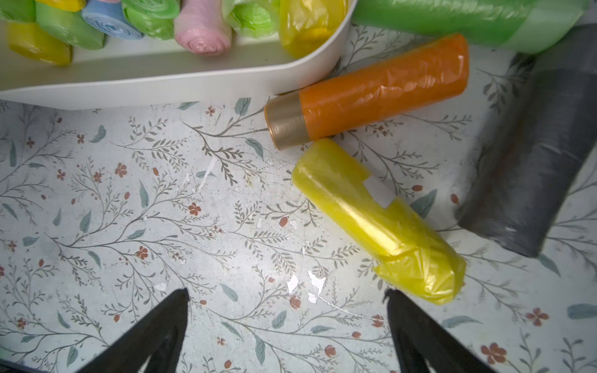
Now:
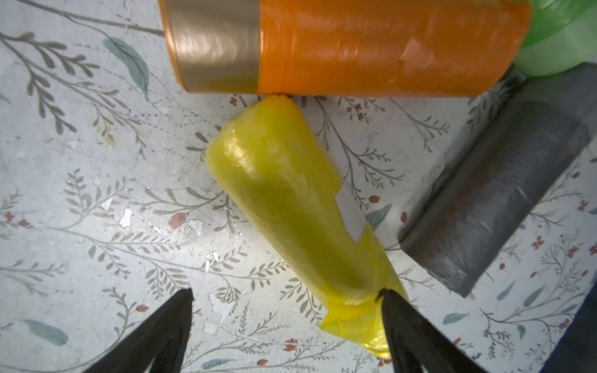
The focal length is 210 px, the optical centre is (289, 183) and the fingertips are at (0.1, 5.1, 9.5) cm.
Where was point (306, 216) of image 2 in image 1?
[347, 196]
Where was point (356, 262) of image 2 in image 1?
[388, 222]
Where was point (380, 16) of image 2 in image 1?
[358, 85]
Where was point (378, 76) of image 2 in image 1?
[371, 111]
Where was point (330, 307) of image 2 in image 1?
[379, 260]
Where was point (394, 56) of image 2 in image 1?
[375, 99]
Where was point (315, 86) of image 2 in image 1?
[337, 128]
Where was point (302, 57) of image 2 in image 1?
[324, 118]
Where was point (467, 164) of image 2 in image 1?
[498, 140]
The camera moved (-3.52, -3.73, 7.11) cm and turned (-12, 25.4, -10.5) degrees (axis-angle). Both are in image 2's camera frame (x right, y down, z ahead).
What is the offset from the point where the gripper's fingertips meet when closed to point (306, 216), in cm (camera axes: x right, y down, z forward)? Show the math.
Match in image 1: (347, 196)
Lens distortion: small
With the camera's turn undone = (347, 196) rotated by (12, -25.4, 10.5) degrees = (253, 153)
Shift in y = 153 - 216 = -63 px
Pixels from centre = 153 - 183 = -30 px
Depth = (focal length * move down - pixels from centre * move ahead) / shift = (210 * (-3.73) - (-30) * 7.11) / (-63) = (-783.3 - (-213.3)) / (-63) = -570 / (-63) = 9.0 cm
Right of the camera = (x - centre x) * depth / focal length = (306 - 289) * 9.0 / 210 = 0.7 cm
Down from the camera = (y - centre y) * depth / focal length = (216 - 183) * 9.0 / 210 = 1.4 cm
From the fingertips = (right, down, depth) - fingertips = (0.7, 1.4, 9.0) - (0.1, 5.1, 9.5) = (0.6, -3.7, -0.5) cm
Between the fingers? no
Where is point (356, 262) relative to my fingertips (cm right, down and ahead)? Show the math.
Match in image 1: (388, 222)
Lens distortion: small
With the camera's turn undone = (388, 222) rotated by (12, -25.4, 10.5) degrees = (284, 183)
Shift in y = 183 - 262 = -79 px
Pixels from centre = 183 - 183 = 0 px
Depth = (focal length * move down - pixels from centre * move ahead) / shift = (210 * (-3.73) - 0 * 7.11) / (-79) = (-783.3 - 0) / (-79) = -783.3 / (-79) = 9.9 cm
Right of the camera: about 3.2 cm
Down from the camera: about 3.5 cm
From the fingertips = (right, down, depth) - fingertips = (3.2, 3.5, 9.9) - (0.1, 5.1, 9.5) = (3.1, -1.6, 0.4) cm
Between the fingers? maybe
